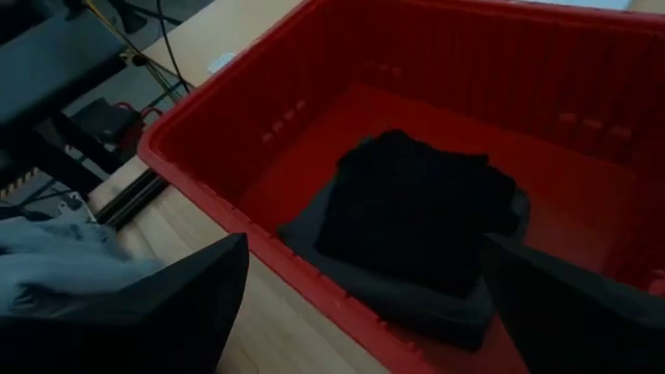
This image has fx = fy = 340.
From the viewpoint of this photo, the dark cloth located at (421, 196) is 460 millimeters away.
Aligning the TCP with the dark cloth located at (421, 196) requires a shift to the right.
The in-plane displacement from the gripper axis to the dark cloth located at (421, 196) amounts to 104 millimeters right and 115 millimeters down.
